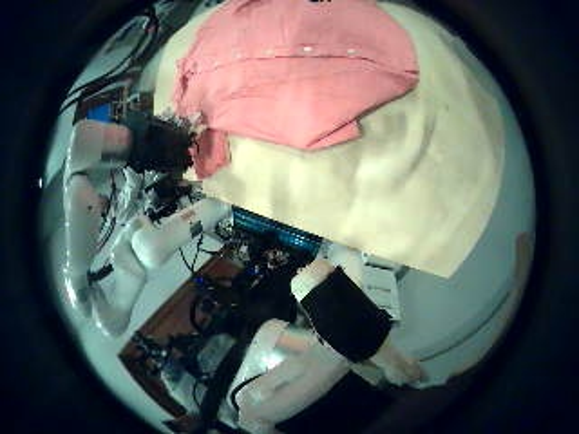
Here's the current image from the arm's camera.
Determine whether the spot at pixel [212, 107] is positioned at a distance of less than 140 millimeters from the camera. No.
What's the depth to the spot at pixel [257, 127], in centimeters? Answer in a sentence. The range from the camera to the spot at pixel [257, 127] is 24 centimeters.
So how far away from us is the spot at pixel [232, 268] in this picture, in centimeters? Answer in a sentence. In camera coordinates, the spot at pixel [232, 268] has a depth of 153 centimeters.
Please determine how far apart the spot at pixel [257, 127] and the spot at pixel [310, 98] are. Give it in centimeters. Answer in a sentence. A string stretched from the spot at pixel [257, 127] to the spot at pixel [310, 98] would measure 11 centimeters.
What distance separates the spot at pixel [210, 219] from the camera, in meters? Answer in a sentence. The depth of the spot at pixel [210, 219] is 0.41 meters.
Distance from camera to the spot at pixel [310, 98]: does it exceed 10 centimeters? Yes.
